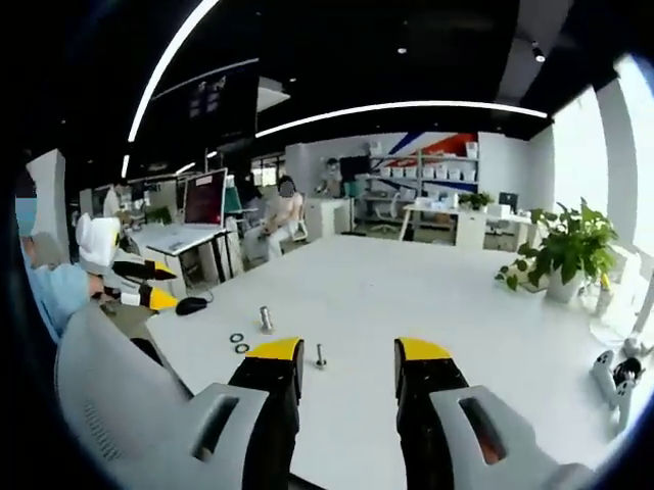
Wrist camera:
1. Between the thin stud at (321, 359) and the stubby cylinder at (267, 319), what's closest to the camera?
thin stud
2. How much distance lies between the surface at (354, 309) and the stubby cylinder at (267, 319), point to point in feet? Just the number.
0.8
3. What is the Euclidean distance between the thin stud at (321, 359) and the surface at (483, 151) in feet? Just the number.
18.1
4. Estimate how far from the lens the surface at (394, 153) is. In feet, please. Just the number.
17.4
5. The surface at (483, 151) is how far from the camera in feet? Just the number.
13.0
